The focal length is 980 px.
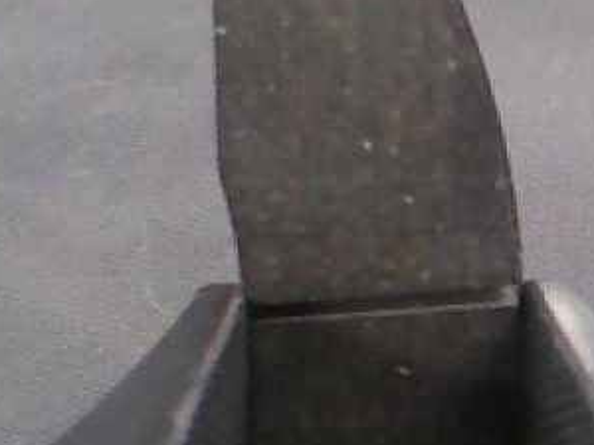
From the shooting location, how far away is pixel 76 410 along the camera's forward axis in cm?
45.6

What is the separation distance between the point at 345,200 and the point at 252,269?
14 mm

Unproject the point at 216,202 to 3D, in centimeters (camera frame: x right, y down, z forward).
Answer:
(-4.4, -1.1, 54.9)

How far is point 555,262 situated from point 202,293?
368mm

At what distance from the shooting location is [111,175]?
0.588 metres

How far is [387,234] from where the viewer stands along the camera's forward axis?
11.8 cm

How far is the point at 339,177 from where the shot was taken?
0.116 meters

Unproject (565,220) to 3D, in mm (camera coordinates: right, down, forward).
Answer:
(136, 0, 489)

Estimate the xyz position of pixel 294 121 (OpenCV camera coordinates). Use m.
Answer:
(0.000, -0.012, 0.115)

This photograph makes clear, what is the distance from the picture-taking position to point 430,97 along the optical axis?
11.4 cm

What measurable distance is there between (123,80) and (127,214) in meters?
0.151

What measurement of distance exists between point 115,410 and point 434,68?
2.02 inches

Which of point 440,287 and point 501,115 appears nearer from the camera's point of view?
point 440,287

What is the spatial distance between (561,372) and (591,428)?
12mm

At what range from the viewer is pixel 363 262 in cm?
11.8

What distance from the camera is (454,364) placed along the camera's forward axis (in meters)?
0.121

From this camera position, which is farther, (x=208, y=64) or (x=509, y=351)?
(x=208, y=64)

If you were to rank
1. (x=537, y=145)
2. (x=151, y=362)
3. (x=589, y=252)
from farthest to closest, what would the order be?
(x=537, y=145)
(x=589, y=252)
(x=151, y=362)

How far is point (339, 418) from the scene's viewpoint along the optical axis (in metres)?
0.123

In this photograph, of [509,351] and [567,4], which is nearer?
[509,351]

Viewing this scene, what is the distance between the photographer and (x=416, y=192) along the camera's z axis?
0.383 feet

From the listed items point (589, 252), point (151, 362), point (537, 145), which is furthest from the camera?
point (537, 145)

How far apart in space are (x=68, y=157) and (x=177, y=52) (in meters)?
0.124
